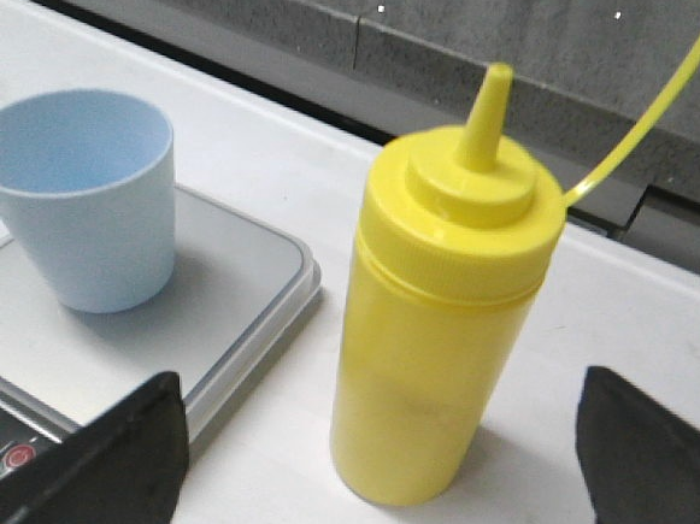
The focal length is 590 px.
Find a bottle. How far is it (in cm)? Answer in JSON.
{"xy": [462, 218], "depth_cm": 16.2}
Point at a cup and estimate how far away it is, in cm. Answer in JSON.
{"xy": [87, 158], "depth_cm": 27.8}
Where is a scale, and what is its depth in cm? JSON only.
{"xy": [245, 278], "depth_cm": 30.7}
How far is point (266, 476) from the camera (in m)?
0.272
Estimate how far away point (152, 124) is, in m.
0.263
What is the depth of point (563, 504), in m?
0.282
